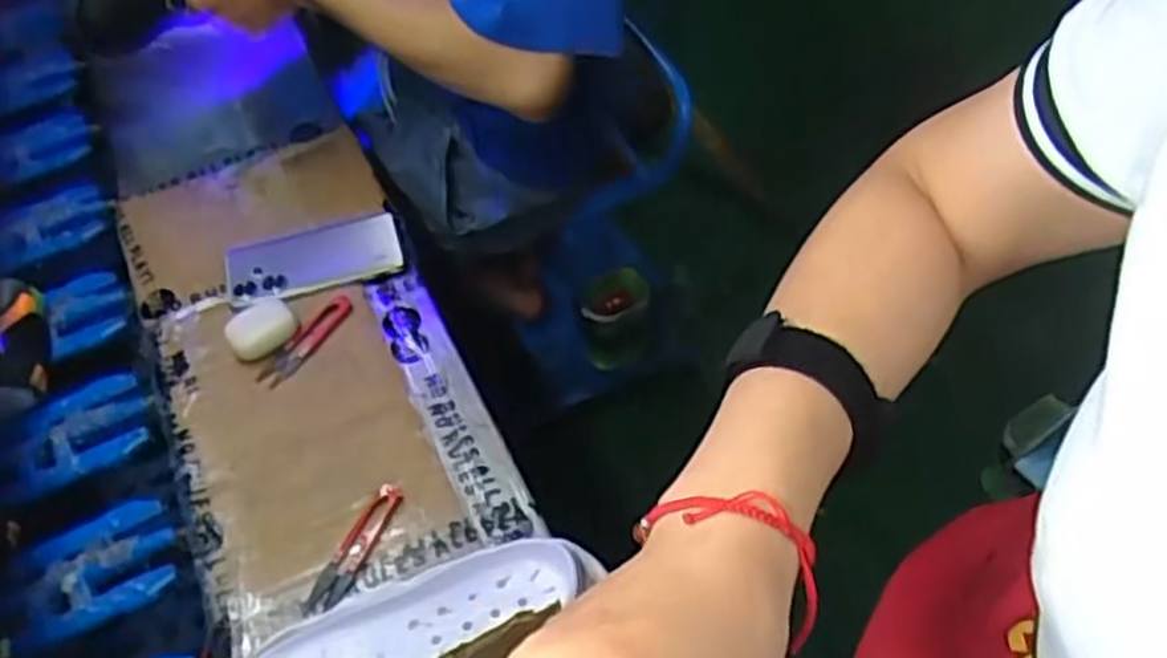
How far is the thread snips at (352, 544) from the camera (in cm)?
64.5
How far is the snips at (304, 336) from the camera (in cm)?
77.0
